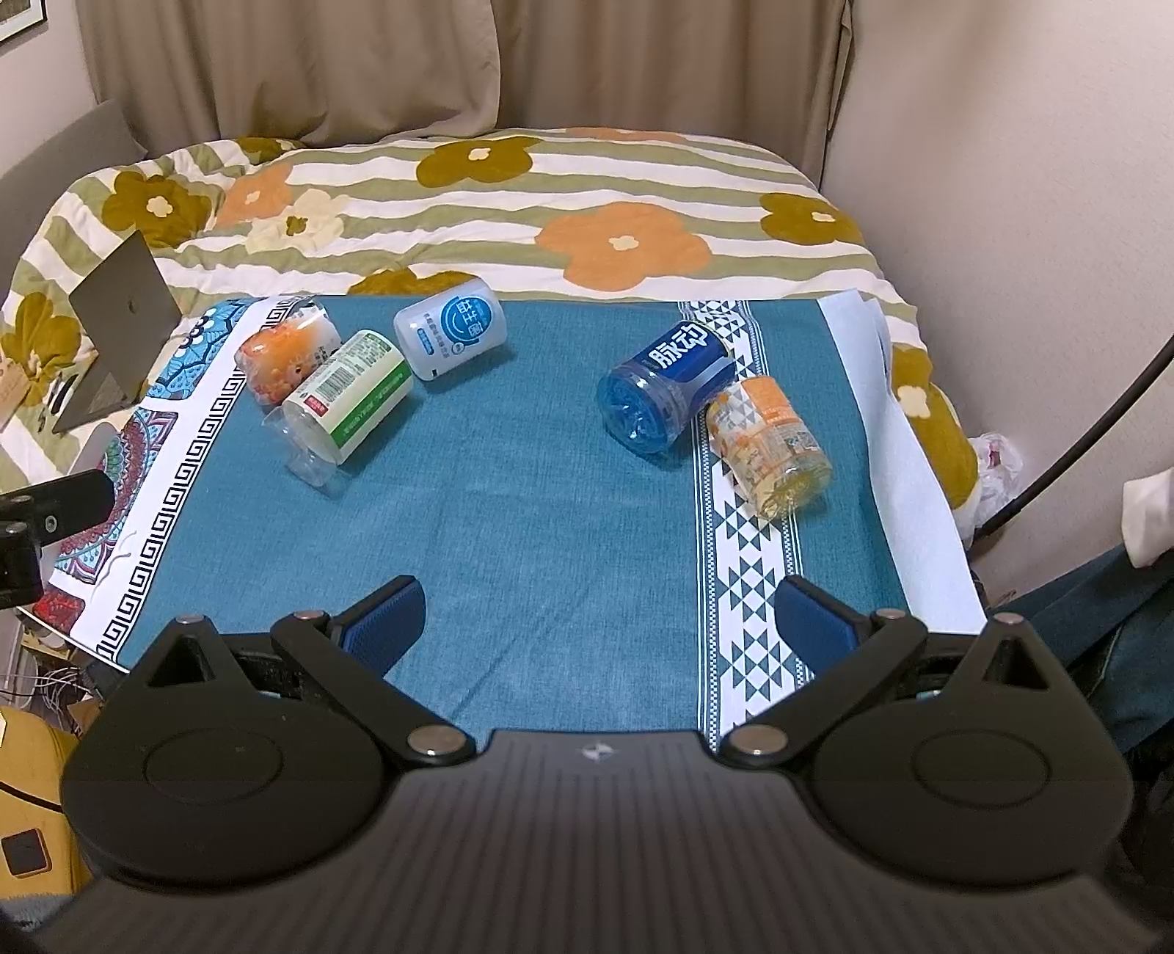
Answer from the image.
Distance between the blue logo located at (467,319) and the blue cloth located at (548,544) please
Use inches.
7 in
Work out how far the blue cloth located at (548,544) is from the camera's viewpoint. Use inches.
13 in
